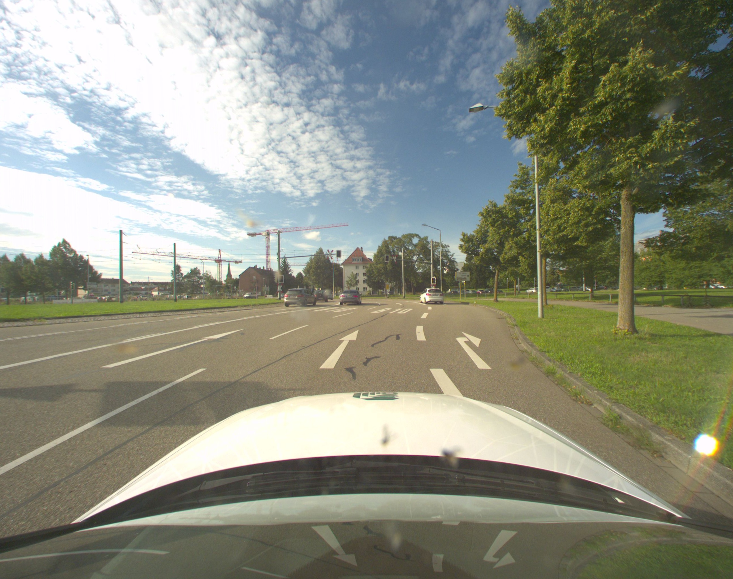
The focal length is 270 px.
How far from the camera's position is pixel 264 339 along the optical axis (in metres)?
8.29

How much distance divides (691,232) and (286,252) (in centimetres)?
3338

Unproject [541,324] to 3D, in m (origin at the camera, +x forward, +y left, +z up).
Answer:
(10.21, -6.35, -1.33)

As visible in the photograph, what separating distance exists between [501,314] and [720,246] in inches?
505

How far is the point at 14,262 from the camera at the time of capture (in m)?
69.6

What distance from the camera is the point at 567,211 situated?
10060mm

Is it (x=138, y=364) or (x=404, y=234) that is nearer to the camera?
(x=138, y=364)

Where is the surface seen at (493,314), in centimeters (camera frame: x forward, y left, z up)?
(1558, -690, -148)

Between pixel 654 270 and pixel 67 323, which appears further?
pixel 654 270

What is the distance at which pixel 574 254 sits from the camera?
47.4 ft

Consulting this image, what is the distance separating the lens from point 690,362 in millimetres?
5126

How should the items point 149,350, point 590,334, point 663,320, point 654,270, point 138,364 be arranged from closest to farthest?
point 138,364 → point 149,350 → point 590,334 → point 663,320 → point 654,270

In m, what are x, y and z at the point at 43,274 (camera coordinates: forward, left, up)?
(59.94, 71.80, 2.98)

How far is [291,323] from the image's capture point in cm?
1227

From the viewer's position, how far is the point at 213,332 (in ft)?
31.9

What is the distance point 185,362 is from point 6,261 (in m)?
117

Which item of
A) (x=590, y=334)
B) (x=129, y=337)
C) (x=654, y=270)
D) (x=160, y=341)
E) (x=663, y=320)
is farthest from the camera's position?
(x=654, y=270)

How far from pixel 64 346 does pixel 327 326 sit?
755 cm

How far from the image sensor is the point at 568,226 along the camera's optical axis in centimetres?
915

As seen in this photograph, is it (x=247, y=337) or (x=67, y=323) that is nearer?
(x=247, y=337)

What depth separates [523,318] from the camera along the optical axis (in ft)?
39.8

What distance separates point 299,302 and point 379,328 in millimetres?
13542

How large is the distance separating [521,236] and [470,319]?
22.0 ft
